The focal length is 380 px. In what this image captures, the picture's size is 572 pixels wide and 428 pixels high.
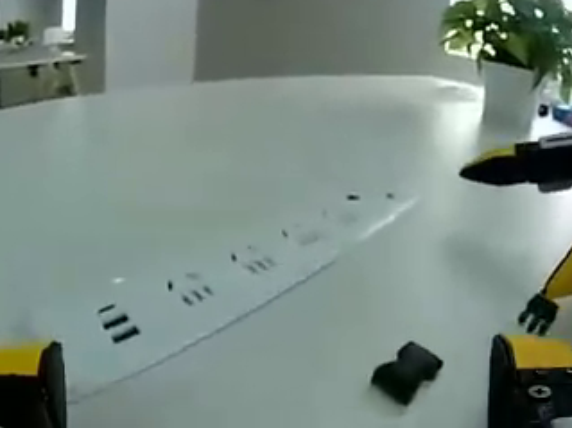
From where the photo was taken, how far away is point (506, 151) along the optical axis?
0.259m

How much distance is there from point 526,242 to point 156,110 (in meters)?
0.518

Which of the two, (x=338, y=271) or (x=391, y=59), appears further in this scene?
(x=391, y=59)

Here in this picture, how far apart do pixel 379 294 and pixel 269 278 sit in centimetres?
6.1

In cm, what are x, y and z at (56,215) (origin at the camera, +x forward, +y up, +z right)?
(23.9, -0.5, -16.5)

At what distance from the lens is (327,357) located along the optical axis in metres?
0.161

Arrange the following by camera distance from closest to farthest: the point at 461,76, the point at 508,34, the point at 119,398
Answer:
the point at 119,398
the point at 508,34
the point at 461,76

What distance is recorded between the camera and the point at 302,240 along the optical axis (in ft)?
0.811

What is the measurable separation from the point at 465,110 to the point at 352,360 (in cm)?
82.6

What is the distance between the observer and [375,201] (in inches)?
12.20

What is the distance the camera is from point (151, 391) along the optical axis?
13.3 cm

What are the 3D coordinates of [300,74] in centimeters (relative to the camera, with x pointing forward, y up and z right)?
(265.6, 102.0, 11.2)

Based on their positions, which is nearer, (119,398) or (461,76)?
(119,398)

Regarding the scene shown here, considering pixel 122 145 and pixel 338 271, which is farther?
pixel 122 145

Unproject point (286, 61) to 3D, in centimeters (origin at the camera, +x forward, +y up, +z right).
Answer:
(269.0, 113.7, 0.7)

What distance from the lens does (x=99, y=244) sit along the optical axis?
217 millimetres

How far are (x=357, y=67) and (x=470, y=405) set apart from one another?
98.60 inches

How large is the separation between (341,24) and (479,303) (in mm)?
2512

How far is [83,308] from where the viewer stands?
0.544 ft

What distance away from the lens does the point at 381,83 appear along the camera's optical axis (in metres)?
1.085

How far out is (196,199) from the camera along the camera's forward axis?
0.287 metres

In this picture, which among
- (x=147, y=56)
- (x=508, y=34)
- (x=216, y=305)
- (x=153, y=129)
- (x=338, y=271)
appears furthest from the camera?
(x=147, y=56)

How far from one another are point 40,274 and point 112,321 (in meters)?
0.060
